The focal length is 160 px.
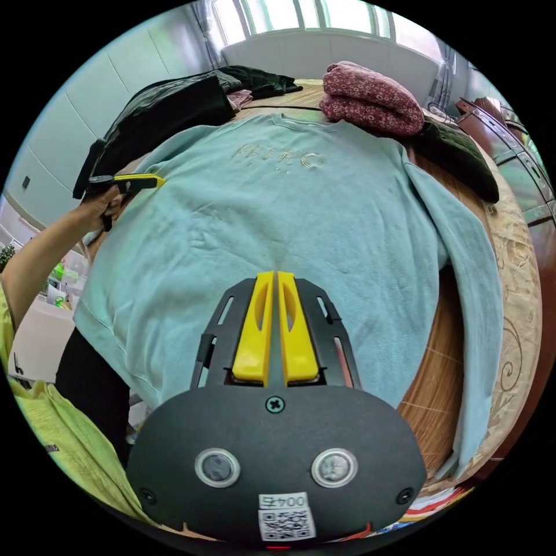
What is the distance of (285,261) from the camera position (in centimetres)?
19.0

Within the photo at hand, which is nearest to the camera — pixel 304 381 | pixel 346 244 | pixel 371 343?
pixel 304 381

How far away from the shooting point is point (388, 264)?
0.173m

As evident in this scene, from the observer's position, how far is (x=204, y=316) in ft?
0.601

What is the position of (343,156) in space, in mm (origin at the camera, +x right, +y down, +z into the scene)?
(127, -238, 238)

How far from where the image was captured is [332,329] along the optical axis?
0.076 metres

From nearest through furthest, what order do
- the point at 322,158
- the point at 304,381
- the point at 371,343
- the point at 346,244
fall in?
the point at 304,381 → the point at 371,343 → the point at 346,244 → the point at 322,158

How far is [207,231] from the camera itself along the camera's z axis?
0.711 ft

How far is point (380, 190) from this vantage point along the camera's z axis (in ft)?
0.671

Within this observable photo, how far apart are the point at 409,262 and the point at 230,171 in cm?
33.3

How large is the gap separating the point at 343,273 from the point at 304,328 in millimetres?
122

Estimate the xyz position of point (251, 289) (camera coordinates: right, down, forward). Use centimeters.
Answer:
(-1.6, 0.5, 10.1)

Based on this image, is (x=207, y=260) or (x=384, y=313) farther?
(x=207, y=260)

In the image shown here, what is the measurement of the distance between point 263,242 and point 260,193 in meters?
0.091

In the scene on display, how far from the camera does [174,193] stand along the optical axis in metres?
0.269

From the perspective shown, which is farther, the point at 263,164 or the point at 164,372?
the point at 263,164

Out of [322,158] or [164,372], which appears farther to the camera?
[322,158]

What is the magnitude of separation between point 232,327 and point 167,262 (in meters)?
0.200

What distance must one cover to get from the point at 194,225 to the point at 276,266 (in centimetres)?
15.1

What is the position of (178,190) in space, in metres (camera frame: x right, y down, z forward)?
(-0.204, -0.188, 0.268)

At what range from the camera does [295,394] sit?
47 mm

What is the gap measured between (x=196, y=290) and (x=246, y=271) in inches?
2.80

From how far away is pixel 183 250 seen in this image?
0.212 meters
